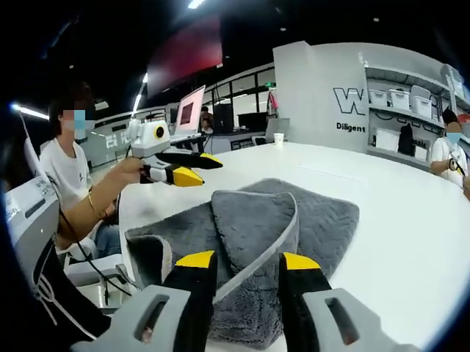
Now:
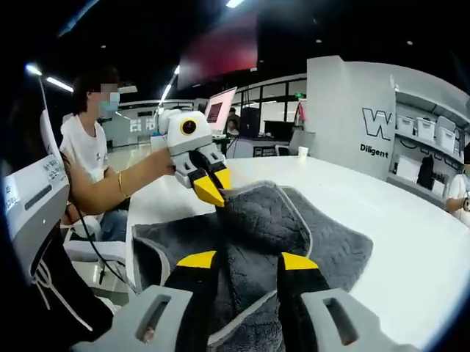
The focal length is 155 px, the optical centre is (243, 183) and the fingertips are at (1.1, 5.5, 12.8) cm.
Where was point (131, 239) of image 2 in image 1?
[126, 243]
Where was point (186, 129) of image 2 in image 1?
[158, 133]
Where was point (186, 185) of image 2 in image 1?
[164, 178]
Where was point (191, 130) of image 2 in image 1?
[161, 133]
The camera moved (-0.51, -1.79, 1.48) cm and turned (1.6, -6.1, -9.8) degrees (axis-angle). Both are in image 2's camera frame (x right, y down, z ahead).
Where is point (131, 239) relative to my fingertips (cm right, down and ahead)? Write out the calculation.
Match in image 1: (126, 243)
Lens distortion: too large to triangulate
Depth by eye ~ 19.9 cm
Right of the camera ~ -18.9 cm
Down from the camera ~ 9.5 cm
From the fingertips = (right, down, depth) - fingertips = (-18.9, 9.5, 19.9) - (1.1, 5.5, 12.8) = (-20.0, 4.0, 7.1) cm
Between the fingers? no
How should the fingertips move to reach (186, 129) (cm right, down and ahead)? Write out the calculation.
Match in image 1: (158, 133)
Lens distortion: too large to triangulate
Depth by eye ~ 22.5 cm
Right of the camera ~ -9.0 cm
Down from the camera ~ -8.6 cm
From the fingertips = (right, down, depth) - fingertips = (-9.0, -8.6, 22.5) - (1.1, 5.5, 12.8) = (-10.1, -14.1, 9.7) cm
Between the fingers? no
